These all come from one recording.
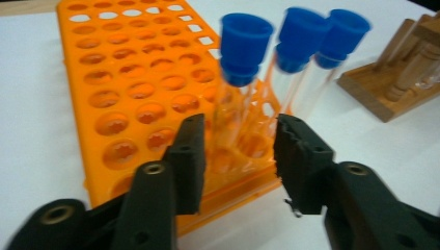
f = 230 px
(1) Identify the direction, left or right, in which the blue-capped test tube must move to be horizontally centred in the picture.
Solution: left
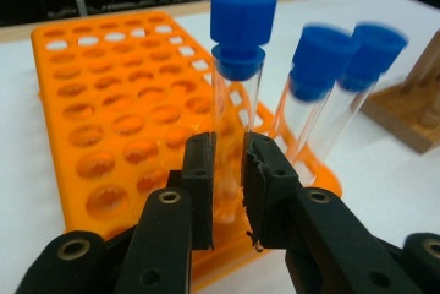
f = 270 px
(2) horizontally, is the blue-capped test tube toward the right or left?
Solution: right
